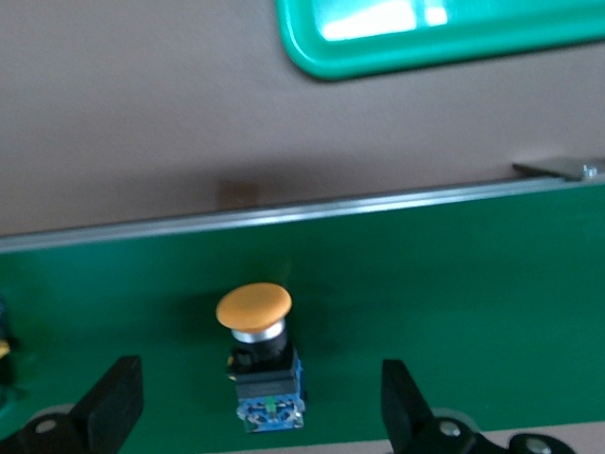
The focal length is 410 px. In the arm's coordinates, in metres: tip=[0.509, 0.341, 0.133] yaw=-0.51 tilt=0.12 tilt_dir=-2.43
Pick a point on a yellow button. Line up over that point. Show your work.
Yellow button: pixel (258, 358)
Going straight down, the gripper lands at: (273, 322)
Error right in the image ≈ -0.008 m
Error up in the image ≈ -0.021 m
Image right, in the arm's axes = (cos(yaw), sin(yaw)) = (cos(-0.51), sin(-0.51)) = (0.873, -0.488)
Image up, in the arm's axes = (-sin(yaw), cos(yaw)) = (0.488, 0.873)
Move = error right * image right + error up * image up = -0.008 * (0.873, -0.488) + (-0.021) * (0.488, 0.873) = (-0.017, -0.014) m
Goal = tip + move = (0.509, 0.341) + (-0.017, -0.014) = (0.492, 0.327) m
Length of the move = sqrt((-0.017)^2 + (-0.014)^2) = 0.022 m
Already lined up (within 0.02 m)? 0.022 >= 0.02, so no
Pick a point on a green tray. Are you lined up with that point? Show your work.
Green tray: pixel (448, 29)
Going straight down, the gripper lands at: (273, 322)
Error right in the image ≈ 0.105 m
Error up in the image ≈ 0.152 m
Image right, in the arm's axes = (cos(yaw), sin(yaw)) = (cos(-0.51), sin(-0.51)) = (0.873, -0.488)
Image up, in the arm's axes = (-sin(yaw), cos(yaw)) = (0.488, 0.873)
Move = error right * image right + error up * image up = 0.105 * (0.873, -0.488) + 0.152 * (0.488, 0.873) = (0.166, 0.081) m
Goal = tip + move = (0.509, 0.341) + (0.166, 0.081) = (0.675, 0.422) m
Length of the move = sqrt(0.166^2 + 0.081^2) = 0.185 m
Lined up (within 0.02 m)? 0.185 >= 0.02, so no
